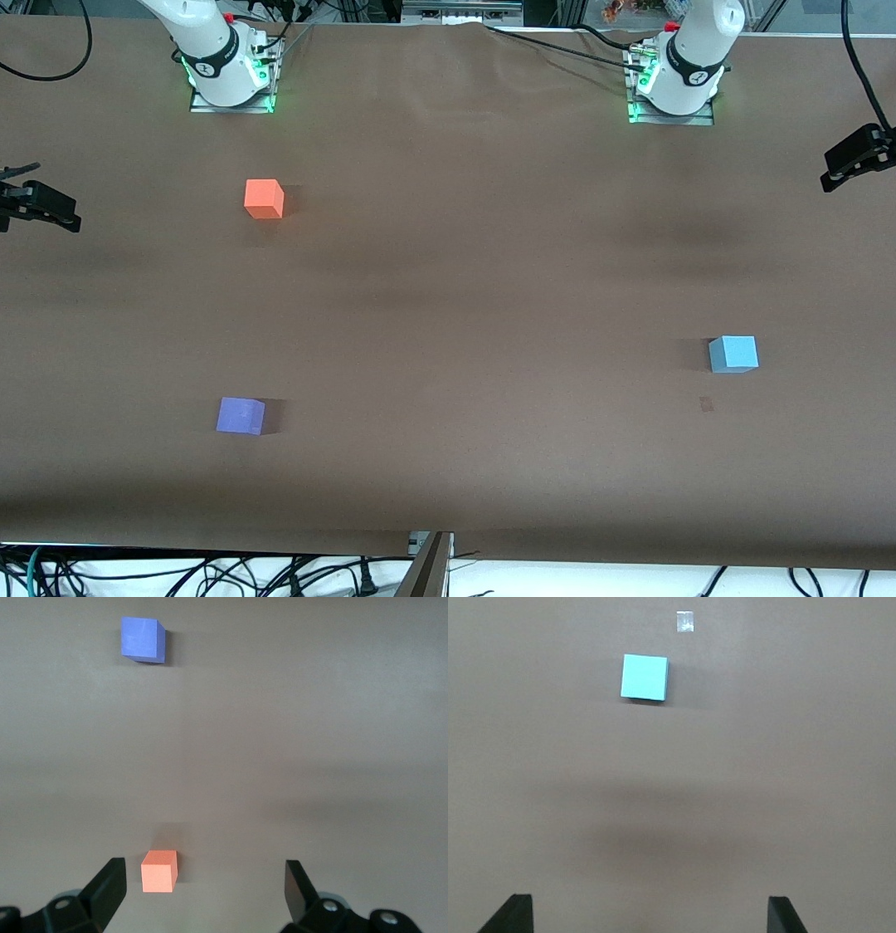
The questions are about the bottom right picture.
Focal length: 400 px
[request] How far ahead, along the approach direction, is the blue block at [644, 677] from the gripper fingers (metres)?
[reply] Around 0.413 metres.
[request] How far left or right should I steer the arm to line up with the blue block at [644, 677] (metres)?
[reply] Left: 0.036 metres.
